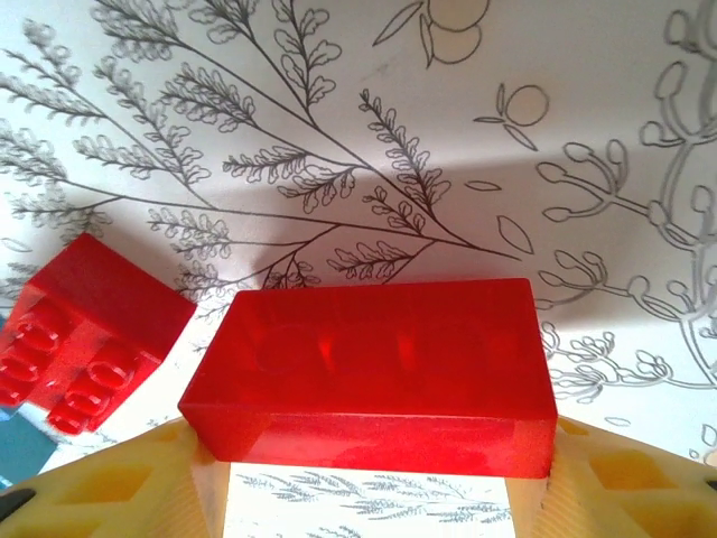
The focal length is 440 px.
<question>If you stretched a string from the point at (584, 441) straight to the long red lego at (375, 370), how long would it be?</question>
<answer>about 3.8 cm</answer>
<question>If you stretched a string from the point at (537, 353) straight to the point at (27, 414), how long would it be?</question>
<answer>about 17.9 cm</answer>
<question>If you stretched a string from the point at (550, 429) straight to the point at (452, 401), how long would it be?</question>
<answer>about 1.6 cm</answer>
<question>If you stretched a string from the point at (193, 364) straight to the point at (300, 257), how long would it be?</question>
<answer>about 5.5 cm</answer>
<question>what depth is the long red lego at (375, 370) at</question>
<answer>about 7.9 cm</answer>
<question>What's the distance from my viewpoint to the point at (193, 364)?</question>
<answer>about 12.8 cm</answer>
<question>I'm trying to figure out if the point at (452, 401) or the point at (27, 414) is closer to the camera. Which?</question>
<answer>the point at (452, 401)</answer>
